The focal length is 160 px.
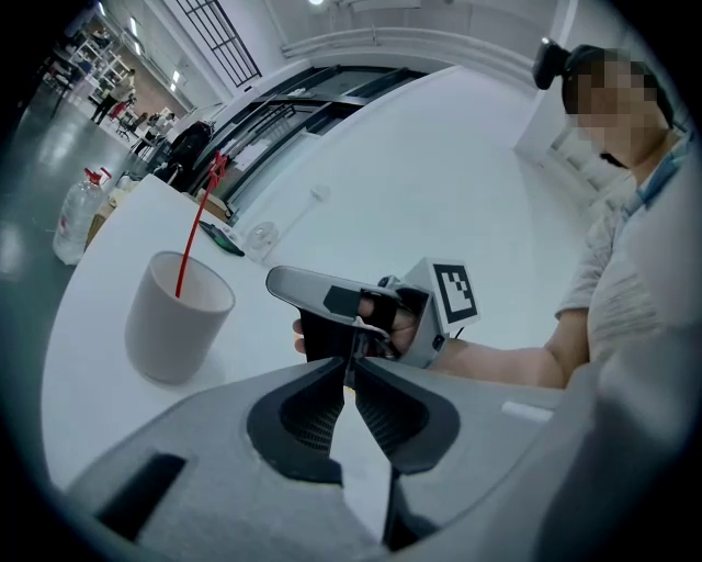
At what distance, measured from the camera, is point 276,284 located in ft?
0.398

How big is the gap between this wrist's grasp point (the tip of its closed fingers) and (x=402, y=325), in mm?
42

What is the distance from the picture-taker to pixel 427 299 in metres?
0.120

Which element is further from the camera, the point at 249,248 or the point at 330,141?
the point at 330,141

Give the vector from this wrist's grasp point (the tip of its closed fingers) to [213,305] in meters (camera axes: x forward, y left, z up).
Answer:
(0.011, 0.129, 0.029)

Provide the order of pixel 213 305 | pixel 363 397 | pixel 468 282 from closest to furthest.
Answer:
pixel 363 397
pixel 213 305
pixel 468 282

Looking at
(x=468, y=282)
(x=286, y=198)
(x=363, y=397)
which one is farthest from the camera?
(x=286, y=198)

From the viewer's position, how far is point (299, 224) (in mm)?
847

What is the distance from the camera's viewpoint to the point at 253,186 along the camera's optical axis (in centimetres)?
152.5

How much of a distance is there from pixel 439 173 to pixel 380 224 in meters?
0.476

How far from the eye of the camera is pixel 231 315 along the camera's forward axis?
26.0 cm

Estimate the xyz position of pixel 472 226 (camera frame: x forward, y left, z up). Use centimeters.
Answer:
(68.4, -58.9, 24.9)

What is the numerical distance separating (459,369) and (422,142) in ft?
4.092

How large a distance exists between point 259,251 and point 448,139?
131.3cm

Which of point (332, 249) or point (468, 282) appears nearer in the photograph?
point (468, 282)

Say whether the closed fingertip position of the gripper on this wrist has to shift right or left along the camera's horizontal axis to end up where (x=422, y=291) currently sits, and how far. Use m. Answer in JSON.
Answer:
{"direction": "right", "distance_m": 0.047}

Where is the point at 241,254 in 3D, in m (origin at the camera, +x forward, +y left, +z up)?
(0.576, 0.426, 0.093)

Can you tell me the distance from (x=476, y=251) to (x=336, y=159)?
0.951 metres

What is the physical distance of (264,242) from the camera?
639 millimetres

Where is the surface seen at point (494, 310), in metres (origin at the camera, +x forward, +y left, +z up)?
(0.595, -0.635, -0.144)

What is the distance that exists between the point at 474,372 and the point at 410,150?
115.1cm

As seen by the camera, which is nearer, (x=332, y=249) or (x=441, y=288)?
(x=441, y=288)

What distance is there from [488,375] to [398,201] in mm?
823

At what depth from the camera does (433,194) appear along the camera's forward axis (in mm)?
751

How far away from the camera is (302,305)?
4.70 inches

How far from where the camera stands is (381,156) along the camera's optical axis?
2.824ft

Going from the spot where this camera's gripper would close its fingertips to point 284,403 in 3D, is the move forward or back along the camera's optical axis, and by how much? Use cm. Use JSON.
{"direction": "back", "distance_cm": 5.7}
